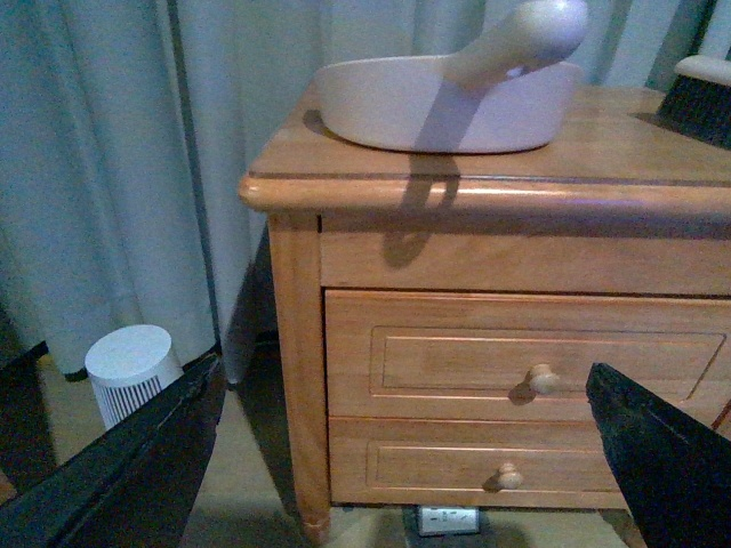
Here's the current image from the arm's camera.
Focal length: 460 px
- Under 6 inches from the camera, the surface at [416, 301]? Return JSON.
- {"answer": false}
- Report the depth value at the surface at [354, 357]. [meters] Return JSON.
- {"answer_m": 0.389}
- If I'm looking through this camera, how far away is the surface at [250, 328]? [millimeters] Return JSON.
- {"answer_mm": 794}
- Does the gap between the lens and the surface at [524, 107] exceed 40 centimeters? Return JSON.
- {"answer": false}
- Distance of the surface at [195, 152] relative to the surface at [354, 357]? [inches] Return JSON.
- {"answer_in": 17.0}
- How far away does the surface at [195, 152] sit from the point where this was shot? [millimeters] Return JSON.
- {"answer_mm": 652}
